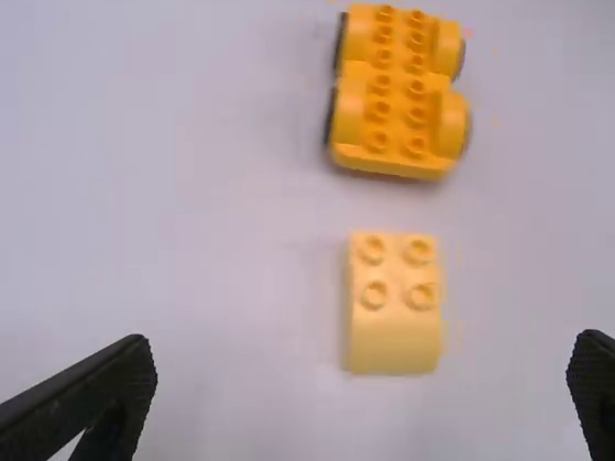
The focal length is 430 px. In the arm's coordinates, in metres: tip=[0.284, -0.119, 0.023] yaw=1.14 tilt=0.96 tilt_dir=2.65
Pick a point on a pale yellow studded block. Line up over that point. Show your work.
Pale yellow studded block: at (394, 305)
Going straight down, the gripper lands at: (347, 386)
Offset right in the image ≈ 0.014 m
Offset up in the image ≈ 0.023 m
Image right, in the arm's axes = (cos(yaw), sin(yaw)) = (cos(1.14), sin(1.14)) = (0.418, 0.909)
Image up, in the arm's axes = (-sin(yaw), cos(yaw)) = (-0.909, 0.418)
Move = offset right * image right + offset up * image up = 0.014 * (0.418, 0.909) + 0.023 * (-0.909, 0.418) = (-0.015, 0.022) m
Goal = tip + move = (0.284, -0.119) + (-0.015, 0.022) = (0.269, -0.097) m
Distance to move = sqrt((-0.015)^2 + 0.022^2) = 0.027 m
Lined up before moving (within 0.02 m)? 0.027 >= 0.02, so no
